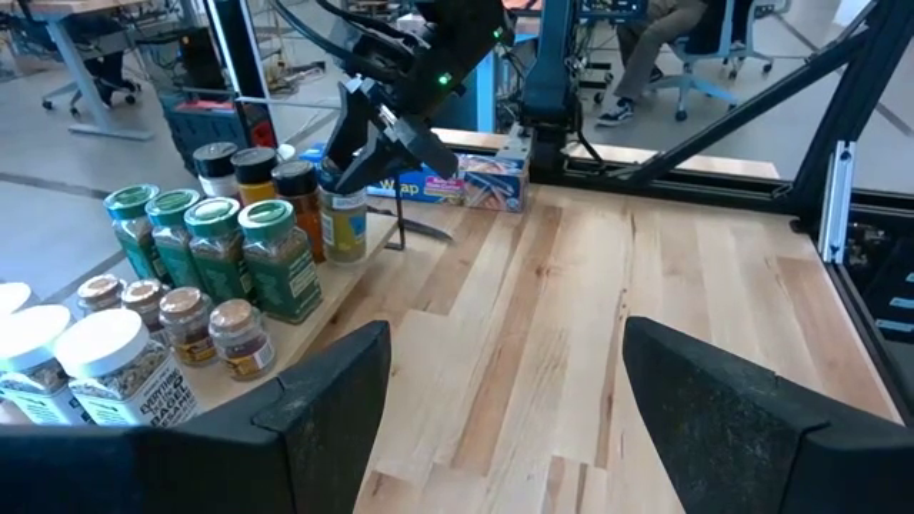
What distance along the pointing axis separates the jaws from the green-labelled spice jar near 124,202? About 0.300m.
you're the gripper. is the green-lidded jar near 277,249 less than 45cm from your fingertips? Yes.
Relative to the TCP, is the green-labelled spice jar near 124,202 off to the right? No.
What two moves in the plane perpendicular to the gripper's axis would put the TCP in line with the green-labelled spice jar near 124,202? Left by 0.307m; down by 0.034m.
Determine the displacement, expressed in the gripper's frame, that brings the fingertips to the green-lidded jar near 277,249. Left by 0.162m; down by 0.066m; forward by 0.265m.
